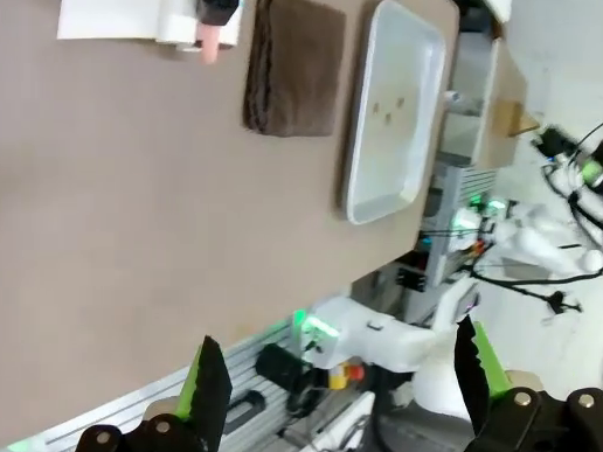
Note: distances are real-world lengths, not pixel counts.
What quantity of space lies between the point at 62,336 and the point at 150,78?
0.785ft

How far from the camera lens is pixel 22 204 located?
275 mm

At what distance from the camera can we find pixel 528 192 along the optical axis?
9.951ft

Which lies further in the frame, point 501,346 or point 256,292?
point 501,346

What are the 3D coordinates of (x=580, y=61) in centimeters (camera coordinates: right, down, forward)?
(224.5, -136.6, 273.8)

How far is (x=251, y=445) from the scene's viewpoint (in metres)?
0.930

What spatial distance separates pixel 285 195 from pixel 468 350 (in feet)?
1.428

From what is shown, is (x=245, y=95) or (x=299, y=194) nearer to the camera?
(x=245, y=95)

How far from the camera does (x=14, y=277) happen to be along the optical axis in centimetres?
28.1

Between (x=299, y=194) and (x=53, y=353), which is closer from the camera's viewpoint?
(x=53, y=353)

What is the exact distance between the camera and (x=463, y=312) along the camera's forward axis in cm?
261.3

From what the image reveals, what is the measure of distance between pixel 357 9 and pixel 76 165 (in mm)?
440

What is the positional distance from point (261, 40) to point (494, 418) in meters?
0.421

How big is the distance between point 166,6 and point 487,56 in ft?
11.541

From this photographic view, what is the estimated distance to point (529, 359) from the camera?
332.6 cm

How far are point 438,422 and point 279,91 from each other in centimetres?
357.8

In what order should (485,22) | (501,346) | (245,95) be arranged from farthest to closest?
(501,346) > (485,22) > (245,95)

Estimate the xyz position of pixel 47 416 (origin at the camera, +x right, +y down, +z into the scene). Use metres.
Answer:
(-0.247, 0.180, 0.327)

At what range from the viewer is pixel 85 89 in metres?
0.291

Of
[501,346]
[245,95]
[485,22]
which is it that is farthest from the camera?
[501,346]

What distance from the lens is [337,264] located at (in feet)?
2.335

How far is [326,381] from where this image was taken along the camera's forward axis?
1.057 m

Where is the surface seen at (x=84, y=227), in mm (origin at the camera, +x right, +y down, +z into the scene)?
(-183, 0, 326)
